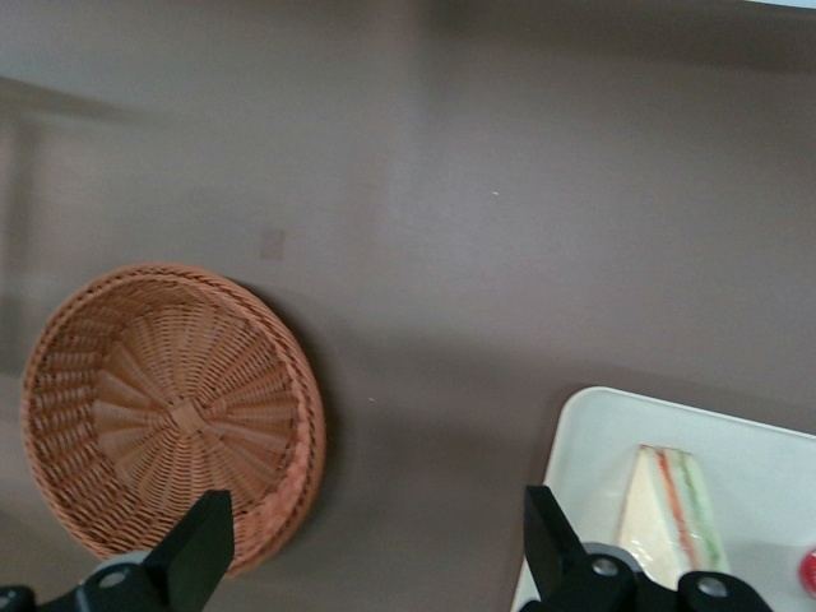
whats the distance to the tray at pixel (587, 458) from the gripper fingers 0.342 m.
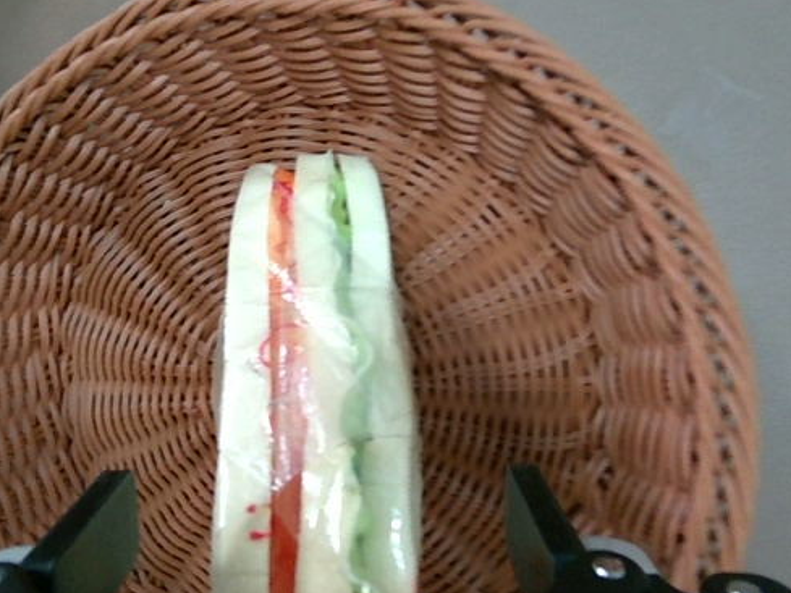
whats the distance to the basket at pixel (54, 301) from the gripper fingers 0.162 m.
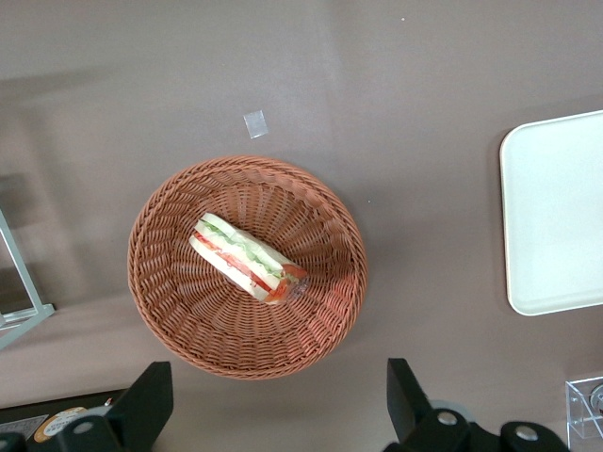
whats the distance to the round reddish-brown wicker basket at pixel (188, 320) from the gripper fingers 0.377 m.
